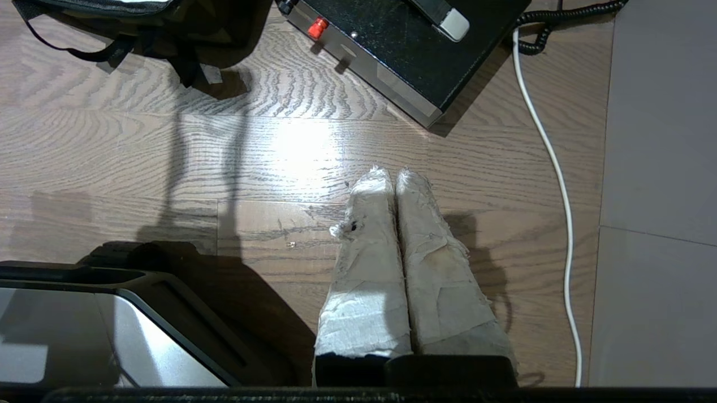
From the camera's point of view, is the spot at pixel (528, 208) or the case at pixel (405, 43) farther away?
The spot at pixel (528, 208)
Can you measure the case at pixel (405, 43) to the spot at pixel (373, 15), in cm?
About 4.9 centimetres
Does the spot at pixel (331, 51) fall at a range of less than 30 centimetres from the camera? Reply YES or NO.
NO
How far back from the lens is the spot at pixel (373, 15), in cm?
About 41.9 centimetres
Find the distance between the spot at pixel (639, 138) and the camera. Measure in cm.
About 49.4 centimetres
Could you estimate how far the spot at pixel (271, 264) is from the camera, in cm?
About 58.0 centimetres
